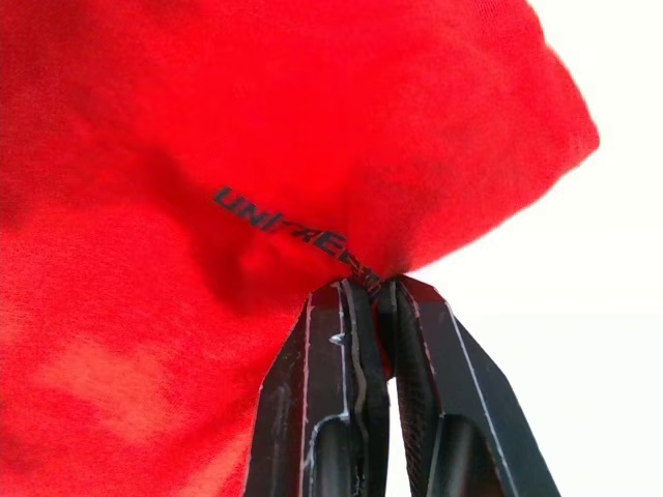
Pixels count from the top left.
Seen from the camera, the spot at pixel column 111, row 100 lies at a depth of 4 inches.
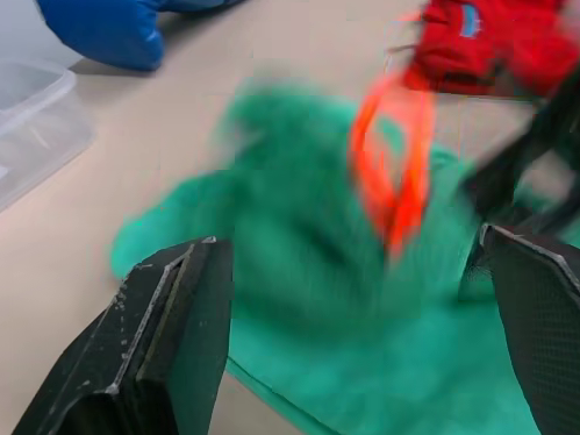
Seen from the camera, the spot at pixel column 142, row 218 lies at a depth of 12 inches.
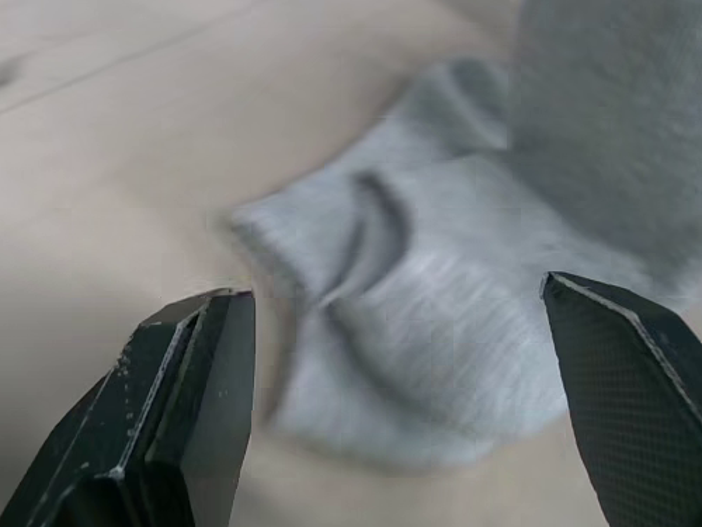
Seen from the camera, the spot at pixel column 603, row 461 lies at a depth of 3 inches.
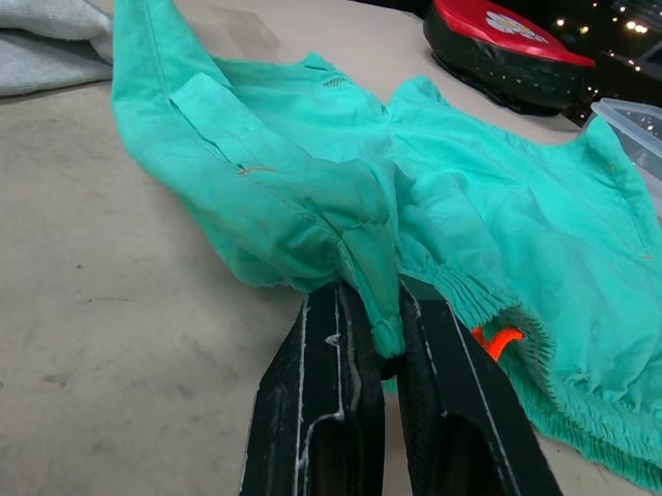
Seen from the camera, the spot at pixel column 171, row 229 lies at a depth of 7 inches.
